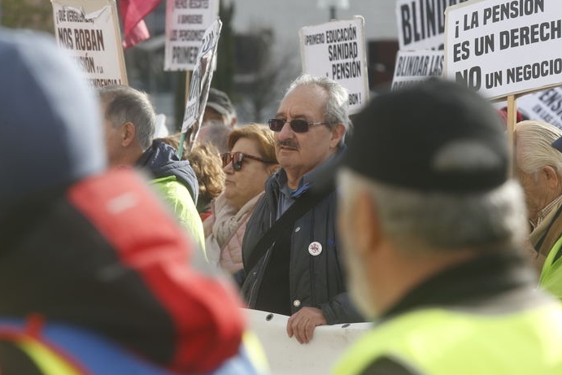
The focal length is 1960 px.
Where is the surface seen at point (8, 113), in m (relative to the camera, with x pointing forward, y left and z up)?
(2.69, 0.37, 0.10)

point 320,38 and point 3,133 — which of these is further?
point 320,38

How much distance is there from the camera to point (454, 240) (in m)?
3.15

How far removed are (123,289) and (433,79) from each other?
1.13 m

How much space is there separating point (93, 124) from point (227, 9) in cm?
6481

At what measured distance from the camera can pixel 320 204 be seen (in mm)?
8796

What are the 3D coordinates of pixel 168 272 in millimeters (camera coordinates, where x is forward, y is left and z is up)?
(2576, 148, -111)

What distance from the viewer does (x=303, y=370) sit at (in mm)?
8855

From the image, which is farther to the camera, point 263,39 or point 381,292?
point 263,39

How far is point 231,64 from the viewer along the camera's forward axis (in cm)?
6255

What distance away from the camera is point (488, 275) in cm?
317

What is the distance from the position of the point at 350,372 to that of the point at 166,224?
0.44m

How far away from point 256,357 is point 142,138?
6.84 metres

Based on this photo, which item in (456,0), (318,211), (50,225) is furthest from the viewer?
(456,0)

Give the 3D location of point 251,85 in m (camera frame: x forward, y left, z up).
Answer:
(75.33, 1.13, 3.91)

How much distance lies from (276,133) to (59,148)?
6847 millimetres

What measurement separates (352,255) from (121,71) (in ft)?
35.7

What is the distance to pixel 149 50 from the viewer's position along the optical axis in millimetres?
77915

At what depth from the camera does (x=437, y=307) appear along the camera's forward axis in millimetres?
3131

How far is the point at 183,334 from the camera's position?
2552 millimetres

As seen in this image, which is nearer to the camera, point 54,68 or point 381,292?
point 54,68

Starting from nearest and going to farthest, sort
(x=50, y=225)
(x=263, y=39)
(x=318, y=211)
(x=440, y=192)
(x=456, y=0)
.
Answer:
(x=50, y=225) < (x=440, y=192) < (x=318, y=211) < (x=456, y=0) < (x=263, y=39)

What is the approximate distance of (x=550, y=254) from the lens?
27.8ft
